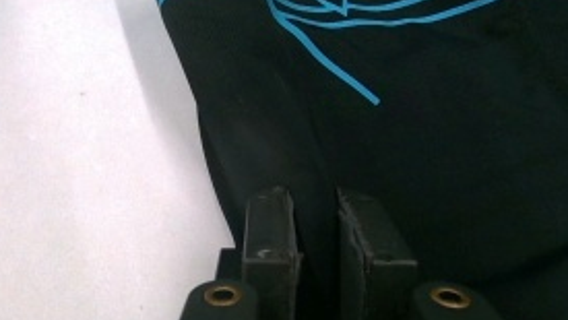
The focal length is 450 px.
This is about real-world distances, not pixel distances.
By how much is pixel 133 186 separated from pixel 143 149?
11mm

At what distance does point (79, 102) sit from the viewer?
0.126 meters

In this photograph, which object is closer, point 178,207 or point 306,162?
point 306,162

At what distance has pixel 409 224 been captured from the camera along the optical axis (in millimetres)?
96

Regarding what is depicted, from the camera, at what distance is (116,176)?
11.7 cm

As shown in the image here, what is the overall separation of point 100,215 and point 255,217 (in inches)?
2.04

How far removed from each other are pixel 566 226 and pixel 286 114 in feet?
0.212

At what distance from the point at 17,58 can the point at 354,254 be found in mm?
114

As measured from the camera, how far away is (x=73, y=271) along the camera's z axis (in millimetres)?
103

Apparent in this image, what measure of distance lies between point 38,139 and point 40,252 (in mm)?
32

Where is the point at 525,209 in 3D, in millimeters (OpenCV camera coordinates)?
(52, 11, 98)

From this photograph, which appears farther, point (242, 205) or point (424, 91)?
point (424, 91)

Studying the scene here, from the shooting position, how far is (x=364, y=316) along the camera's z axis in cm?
7.0

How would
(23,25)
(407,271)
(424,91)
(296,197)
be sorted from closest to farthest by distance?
(407,271) < (296,197) < (424,91) < (23,25)

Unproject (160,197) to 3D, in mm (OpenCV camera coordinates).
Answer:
(-33, 10, 116)

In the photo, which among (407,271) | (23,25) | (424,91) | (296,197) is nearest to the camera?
(407,271)

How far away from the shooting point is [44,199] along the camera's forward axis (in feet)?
0.363

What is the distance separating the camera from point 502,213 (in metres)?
0.098

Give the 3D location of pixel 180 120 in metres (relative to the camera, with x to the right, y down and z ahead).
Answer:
(-0.030, -0.011, 0.129)

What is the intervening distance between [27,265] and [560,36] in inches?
5.82

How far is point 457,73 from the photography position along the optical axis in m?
0.119

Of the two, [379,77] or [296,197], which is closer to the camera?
[296,197]

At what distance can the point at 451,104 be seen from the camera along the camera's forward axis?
0.366 feet
